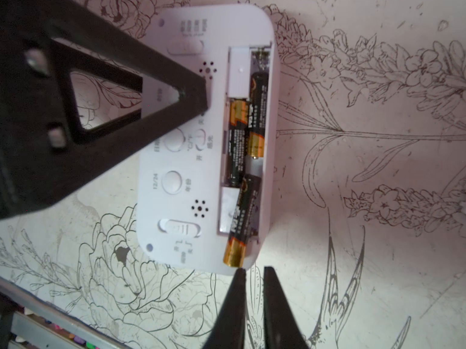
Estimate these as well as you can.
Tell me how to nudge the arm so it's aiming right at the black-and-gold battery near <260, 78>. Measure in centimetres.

Right 0.2 cm / up 7.8 cm.

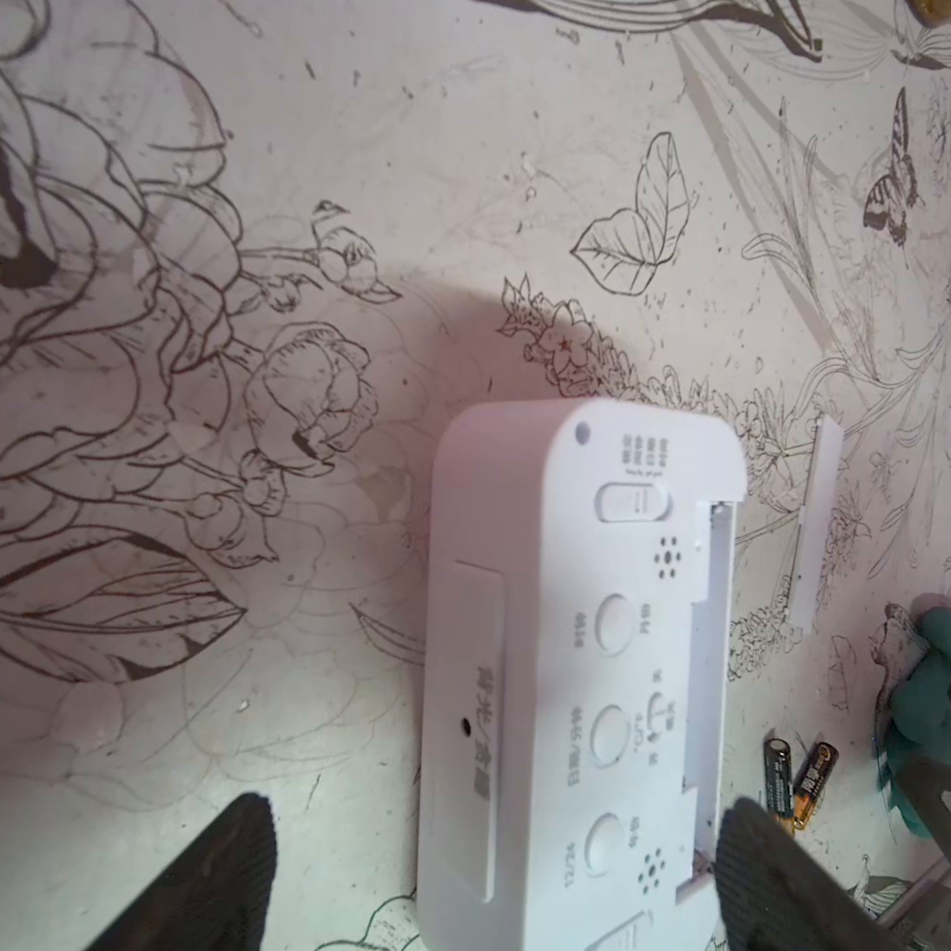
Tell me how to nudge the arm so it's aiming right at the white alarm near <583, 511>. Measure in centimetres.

Right 1.7 cm / up 3.3 cm.

